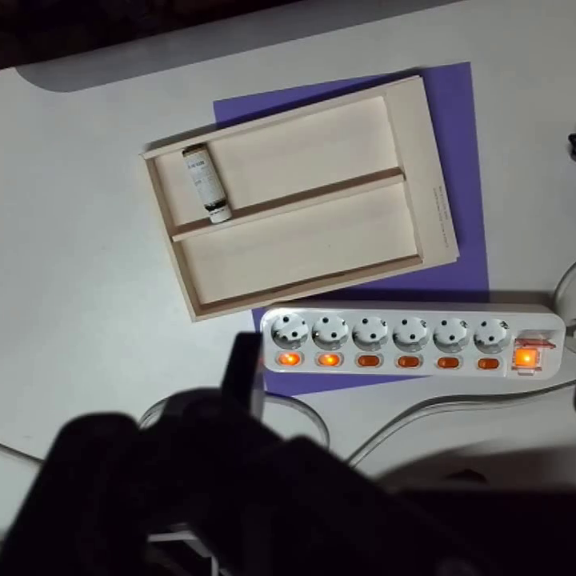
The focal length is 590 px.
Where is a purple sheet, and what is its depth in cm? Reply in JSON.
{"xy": [448, 282], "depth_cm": 63.2}
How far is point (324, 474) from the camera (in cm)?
9.0
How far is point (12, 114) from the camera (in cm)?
58.1
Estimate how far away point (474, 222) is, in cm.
61.3
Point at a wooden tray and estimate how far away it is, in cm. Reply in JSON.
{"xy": [330, 173], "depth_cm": 59.6}
